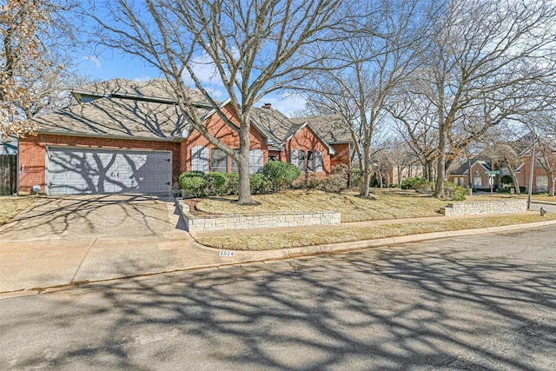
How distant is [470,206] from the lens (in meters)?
15.7

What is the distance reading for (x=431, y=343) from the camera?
121 inches

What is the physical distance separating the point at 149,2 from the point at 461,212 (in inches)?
682

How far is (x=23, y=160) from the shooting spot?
44.8 ft

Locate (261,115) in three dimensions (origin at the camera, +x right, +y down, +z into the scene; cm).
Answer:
(-138, -568, 2325)

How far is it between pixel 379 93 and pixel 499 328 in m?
14.9

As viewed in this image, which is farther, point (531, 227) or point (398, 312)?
point (531, 227)

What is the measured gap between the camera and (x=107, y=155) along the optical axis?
1538 centimetres

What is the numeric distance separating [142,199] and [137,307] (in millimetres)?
10296

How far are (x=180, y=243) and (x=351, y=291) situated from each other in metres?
4.81

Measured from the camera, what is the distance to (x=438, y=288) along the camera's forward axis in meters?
4.76

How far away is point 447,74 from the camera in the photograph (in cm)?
1775

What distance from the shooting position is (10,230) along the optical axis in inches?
319

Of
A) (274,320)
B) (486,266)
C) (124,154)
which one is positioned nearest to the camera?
(274,320)

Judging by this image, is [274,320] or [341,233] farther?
[341,233]

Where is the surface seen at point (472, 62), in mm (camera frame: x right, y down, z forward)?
(11327, -7146, 16594)

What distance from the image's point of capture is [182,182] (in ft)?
42.2

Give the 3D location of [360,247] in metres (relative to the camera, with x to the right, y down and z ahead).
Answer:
(2.34, 1.76, 8.12)

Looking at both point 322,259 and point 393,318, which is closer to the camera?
point 393,318

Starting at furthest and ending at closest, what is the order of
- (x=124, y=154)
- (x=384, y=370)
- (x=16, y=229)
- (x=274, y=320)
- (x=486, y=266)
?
(x=124, y=154), (x=16, y=229), (x=486, y=266), (x=274, y=320), (x=384, y=370)

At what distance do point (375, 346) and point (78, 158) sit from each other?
54.9ft

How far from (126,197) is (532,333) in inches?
575

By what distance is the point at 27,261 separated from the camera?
5910 millimetres
